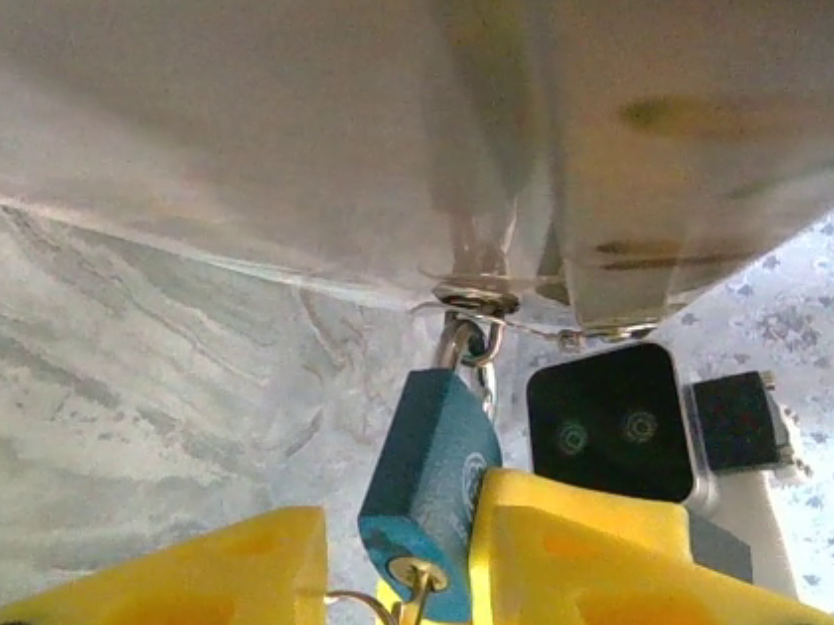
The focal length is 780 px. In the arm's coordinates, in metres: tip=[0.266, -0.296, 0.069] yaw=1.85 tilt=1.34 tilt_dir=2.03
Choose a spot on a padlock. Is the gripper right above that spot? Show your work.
Padlock: at (427, 471)
Going straight down, the gripper lands at: (401, 545)
Error right in the picture: about 0.008 m
Error up in the picture: about 0.006 m
Picture right, in the arm's axes = (cos(yaw), sin(yaw)) = (cos(1.85), sin(1.85)) = (-0.276, 0.961)
Picture up, in the arm's axes = (-sin(yaw), cos(yaw)) = (-0.961, -0.276)
Move = error right * picture right + error up * picture up = 0.008 * (-0.276, 0.961) + 0.006 * (-0.961, -0.276) = (-0.008, 0.006) m
New position = tip + move = (0.266, -0.296) + (-0.008, 0.006) = (0.258, -0.290) m
Distance to move = sqrt((-0.008)^2 + 0.006^2) = 0.010 m
Lined up (within 0.02 m)? 0.010 < 0.02, so yes
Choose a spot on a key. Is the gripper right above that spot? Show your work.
Key: at (410, 624)
Going straight down, the gripper lands at: (401, 545)
Error right in the picture: about 0.003 m
Error up in the picture: about -0.014 m
Picture right, in the arm's axes = (cos(yaw), sin(yaw)) = (cos(1.85), sin(1.85)) = (-0.276, 0.961)
Picture up, in the arm's axes = (-sin(yaw), cos(yaw)) = (-0.961, -0.276)
Move = error right * picture right + error up * picture up = 0.003 * (-0.276, 0.961) + (-0.014) * (-0.961, -0.276) = (0.013, 0.007) m
New position = tip + move = (0.266, -0.296) + (0.013, 0.007) = (0.279, -0.289) m
Distance to move = sqrt(0.013^2 + 0.007^2) = 0.015 m
Lined up (within 0.02 m)? 0.015 < 0.02, so yes
